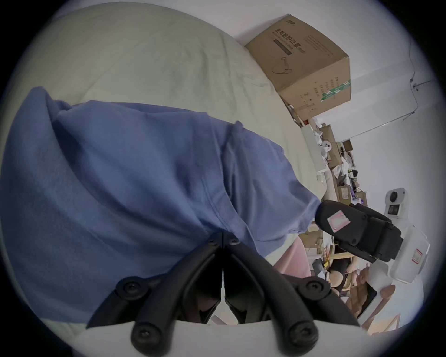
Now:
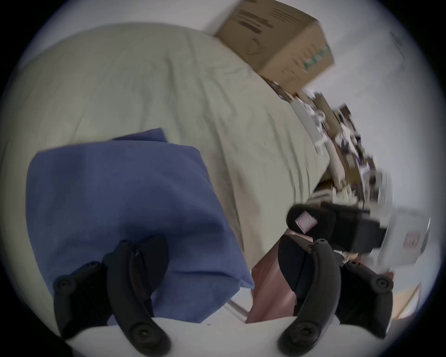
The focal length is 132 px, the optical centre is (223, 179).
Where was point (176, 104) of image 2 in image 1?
[206, 98]
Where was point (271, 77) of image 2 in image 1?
[289, 99]
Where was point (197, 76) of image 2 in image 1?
[227, 78]
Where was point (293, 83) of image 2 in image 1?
[307, 110]
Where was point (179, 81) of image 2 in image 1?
[211, 77]
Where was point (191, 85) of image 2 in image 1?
[222, 85]
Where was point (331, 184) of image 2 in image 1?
hidden
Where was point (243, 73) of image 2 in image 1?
[266, 89]
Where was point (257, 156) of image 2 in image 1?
hidden
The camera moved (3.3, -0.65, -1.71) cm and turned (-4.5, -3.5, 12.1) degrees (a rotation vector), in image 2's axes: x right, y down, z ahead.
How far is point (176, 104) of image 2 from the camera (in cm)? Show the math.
In image 1: (206, 98)
Lens distortion: too large to triangulate
Depth ≈ 17.8 cm
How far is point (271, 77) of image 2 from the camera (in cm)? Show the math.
In image 1: (289, 99)
Lens distortion: too large to triangulate
Depth ≈ 60.1 cm
